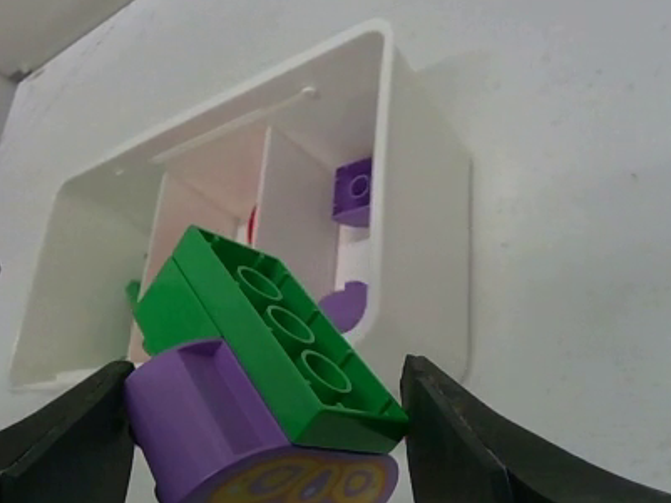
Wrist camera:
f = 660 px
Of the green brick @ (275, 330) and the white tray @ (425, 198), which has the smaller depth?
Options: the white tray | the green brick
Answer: the green brick
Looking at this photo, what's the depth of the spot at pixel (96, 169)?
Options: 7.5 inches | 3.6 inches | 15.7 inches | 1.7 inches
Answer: 15.7 inches
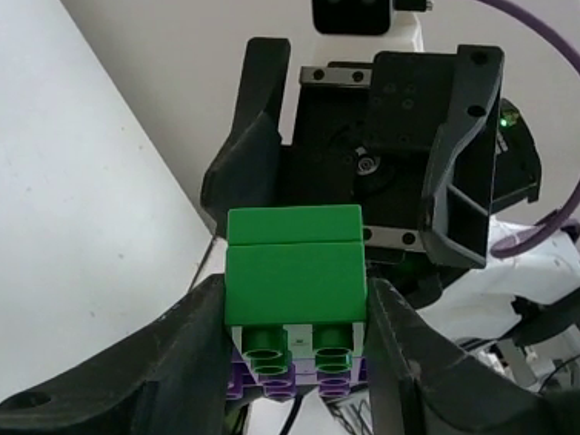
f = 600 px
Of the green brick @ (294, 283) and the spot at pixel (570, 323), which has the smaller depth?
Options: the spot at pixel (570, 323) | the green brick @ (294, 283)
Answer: the green brick @ (294, 283)
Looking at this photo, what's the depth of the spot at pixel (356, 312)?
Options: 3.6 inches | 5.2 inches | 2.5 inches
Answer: 5.2 inches
